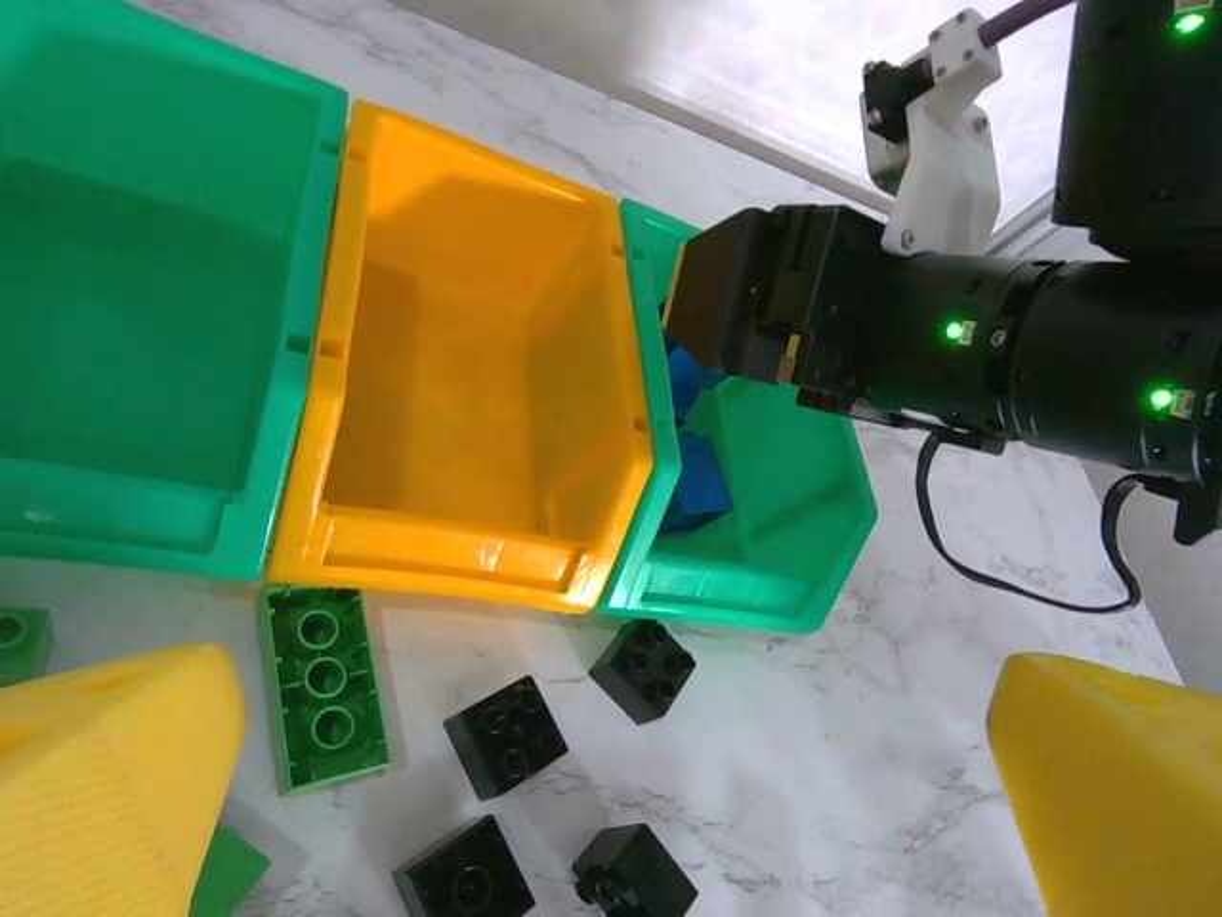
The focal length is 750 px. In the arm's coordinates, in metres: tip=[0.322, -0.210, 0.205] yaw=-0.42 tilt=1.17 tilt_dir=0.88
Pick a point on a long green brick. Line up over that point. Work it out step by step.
Long green brick: at (235, 868)
Where the gripper would land: (297, 832)
Offset right in the image ≈ -0.019 m
Offset up in the image ≈ -0.012 m
Image right, in the arm's axes = (cos(yaw), sin(yaw)) = (cos(-0.42), sin(-0.42)) = (0.913, -0.408)
Image up, in the arm's axes = (-sin(yaw), cos(yaw)) = (0.408, 0.913)
Move = offset right × image right + offset up × image up = -0.019 × (0.913, -0.408) + (-0.012) × (0.408, 0.913) = (-0.022, -0.003) m
Target = tip + move = (0.322, -0.210) + (-0.022, -0.003) = (0.300, -0.213) m
Length of the move = √((-0.022)² + (-0.003)²) = 0.022 m
Already lined up (within 0.02 m)? 0.022 ≥ 0.02, so no
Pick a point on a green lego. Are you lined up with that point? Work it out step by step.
Green lego: at (319, 673)
Where the gripper would land: (297, 832)
Offset right in the image ≈ -0.006 m (measured parallel to the ground, though from here the point appears right of the landing spot)
Offset up in the image ≈ 0.046 m
Image right, in the arm's axes = (cos(yaw), sin(yaw)) = (cos(-0.42), sin(-0.42)) = (0.913, -0.408)
Image up, in the arm's axes = (-sin(yaw), cos(yaw)) = (0.408, 0.913)
Move = offset right × image right + offset up × image up = -0.006 × (0.913, -0.408) + 0.046 × (0.408, 0.913) = (0.013, 0.044) m
Target = tip + move = (0.322, -0.210) + (0.013, 0.044) = (0.335, -0.166) m
Length of the move = √(0.013² + 0.044²) = 0.046 m
Lined up (within 0.02 m)? 0.046 ≥ 0.02, so no
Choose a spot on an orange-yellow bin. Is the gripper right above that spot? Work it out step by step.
Orange-yellow bin: at (472, 463)
Where the gripper would land: (297, 832)
Offset right in the image ≈ 0.040 m
Offset up in the image ≈ 0.149 m
Image right, in the arm's axes = (cos(yaw), sin(yaw)) = (cos(-0.42), sin(-0.42)) = (0.913, -0.408)
Image up, in the arm's axes = (-sin(yaw), cos(yaw)) = (0.408, 0.913)
Move = offset right × image right + offset up × image up = 0.040 × (0.913, -0.408) + 0.149 × (0.408, 0.913) = (0.097, 0.120) m
Target = tip + move = (0.322, -0.210) + (0.097, 0.120) = (0.419, -0.090) m
Length of the move = √(0.097² + 0.120²) = 0.154 m
Lined up (within 0.02 m)? 0.154 ≥ 0.02, so no
